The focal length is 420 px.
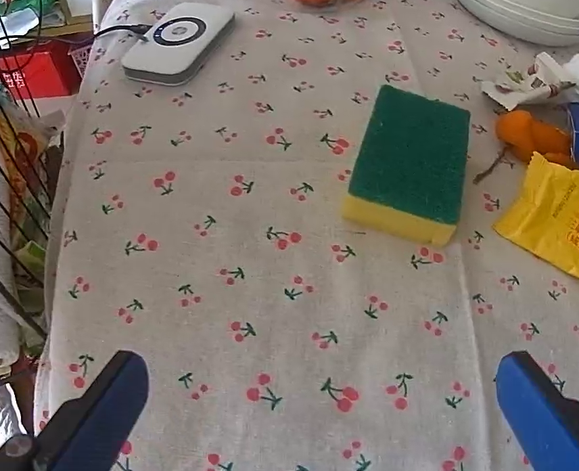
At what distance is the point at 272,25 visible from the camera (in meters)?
0.315

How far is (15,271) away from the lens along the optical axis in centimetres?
23.8

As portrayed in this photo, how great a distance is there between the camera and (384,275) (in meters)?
0.210

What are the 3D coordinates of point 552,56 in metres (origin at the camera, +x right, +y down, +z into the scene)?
(0.257, -0.179, 0.323)

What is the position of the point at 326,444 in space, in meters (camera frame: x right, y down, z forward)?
(0.015, 0.093, 0.168)

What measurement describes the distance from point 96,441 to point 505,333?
0.196 meters

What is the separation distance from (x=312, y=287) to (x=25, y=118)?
0.282 meters

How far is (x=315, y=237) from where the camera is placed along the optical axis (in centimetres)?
22.0

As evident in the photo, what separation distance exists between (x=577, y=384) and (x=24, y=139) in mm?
422

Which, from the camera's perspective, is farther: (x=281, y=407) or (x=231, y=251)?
(x=231, y=251)

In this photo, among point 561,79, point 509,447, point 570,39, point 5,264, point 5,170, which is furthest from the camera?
point 570,39

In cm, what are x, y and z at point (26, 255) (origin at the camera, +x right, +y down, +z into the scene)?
(-17.2, 1.2, 23.1)

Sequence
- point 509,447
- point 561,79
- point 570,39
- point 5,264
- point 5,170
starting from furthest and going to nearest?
point 570,39, point 561,79, point 5,170, point 5,264, point 509,447

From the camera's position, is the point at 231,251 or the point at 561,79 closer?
the point at 231,251

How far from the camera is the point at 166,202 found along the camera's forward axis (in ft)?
0.745

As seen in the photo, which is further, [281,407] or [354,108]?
[354,108]

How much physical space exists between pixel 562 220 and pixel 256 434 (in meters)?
0.208

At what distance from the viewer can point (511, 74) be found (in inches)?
11.63

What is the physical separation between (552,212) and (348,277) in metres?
0.131

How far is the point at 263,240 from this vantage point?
218mm

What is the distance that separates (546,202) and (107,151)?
10.69 inches

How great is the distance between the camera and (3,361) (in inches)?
7.77

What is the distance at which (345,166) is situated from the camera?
243 millimetres
